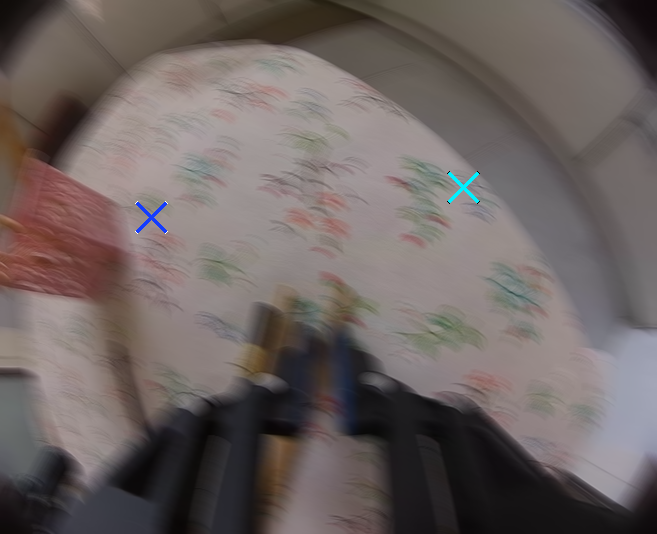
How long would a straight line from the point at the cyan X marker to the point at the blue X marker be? Approximately 0.22 m.
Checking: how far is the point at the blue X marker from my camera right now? I'd estimate 0.16 m.
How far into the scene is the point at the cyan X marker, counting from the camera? Roughly 0.13 m.
